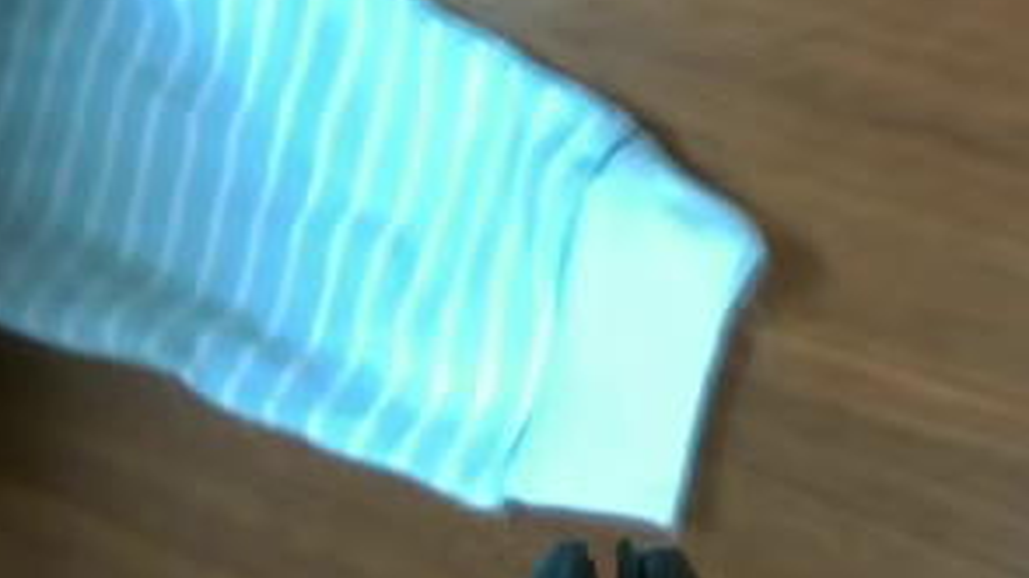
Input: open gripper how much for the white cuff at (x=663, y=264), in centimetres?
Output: Around 3.1cm.
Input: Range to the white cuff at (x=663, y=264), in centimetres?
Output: Around 20.9cm.
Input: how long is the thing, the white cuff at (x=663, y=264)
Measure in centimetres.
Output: Around 6.9cm.
